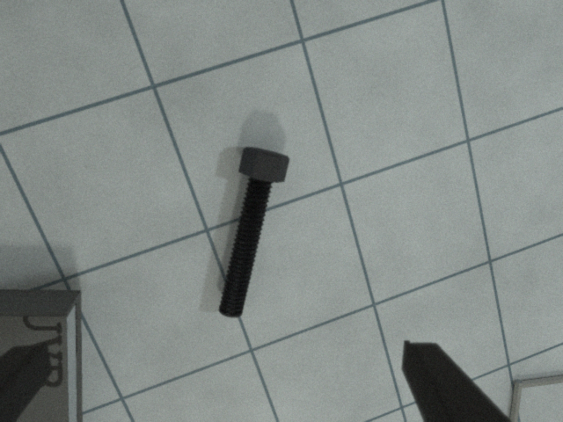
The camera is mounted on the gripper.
Who is nearer to the camera, point (x=278, y=348) or the bolt at (x=250, y=223)?
Answer: Closer: the bolt at (x=250, y=223)
Who is nearer to the camera, point (x=179, y=101) or point (x=473, y=347)?
Answer: Closer: point (x=179, y=101)
Who is nearer to the camera, point (x=388, y=27) or point (x=433, y=275)?
Answer: Closer: point (x=388, y=27)
Taking depth into account, what's the distance between point (x=179, y=101) and the bolt at (x=250, y=223)? (in inches)
Answer: Estimated: 2.0 inches.
